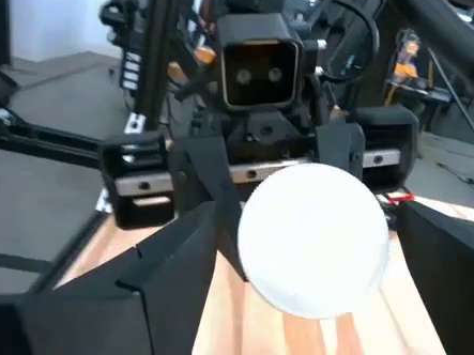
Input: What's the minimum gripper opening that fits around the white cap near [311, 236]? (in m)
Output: Approximately 0.043 m.
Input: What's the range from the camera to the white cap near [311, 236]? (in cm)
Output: The camera is 9.8 cm from the white cap near [311, 236].
